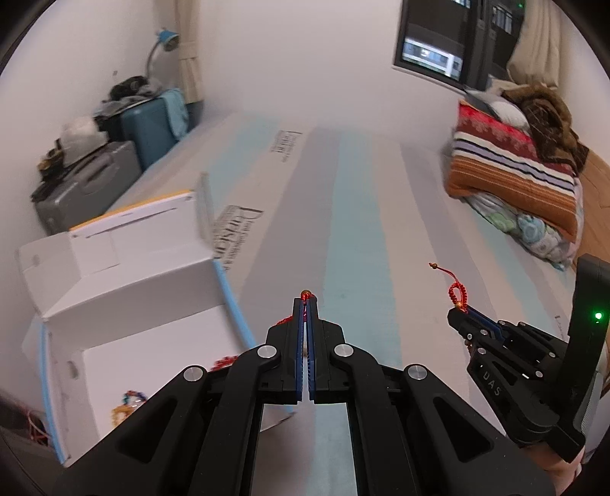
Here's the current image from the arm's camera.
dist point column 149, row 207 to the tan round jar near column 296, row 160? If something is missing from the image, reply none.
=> none
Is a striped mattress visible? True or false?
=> True.
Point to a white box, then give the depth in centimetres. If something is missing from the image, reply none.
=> column 134, row 305, 28.0 cm
